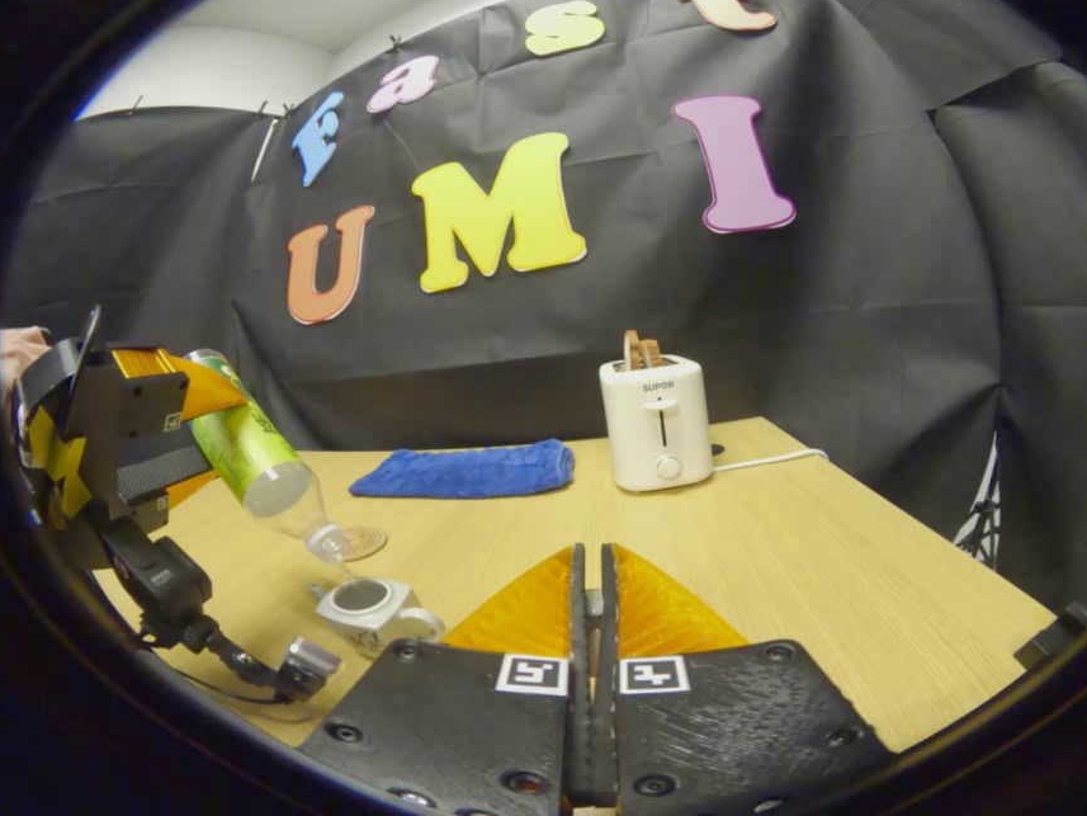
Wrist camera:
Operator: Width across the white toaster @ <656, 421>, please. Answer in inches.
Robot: 4.7 in
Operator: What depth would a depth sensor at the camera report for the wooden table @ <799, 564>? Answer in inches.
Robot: 10.3 in
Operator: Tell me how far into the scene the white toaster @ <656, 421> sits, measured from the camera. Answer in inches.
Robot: 18.2 in
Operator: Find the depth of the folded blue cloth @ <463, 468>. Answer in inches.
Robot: 22.8 in
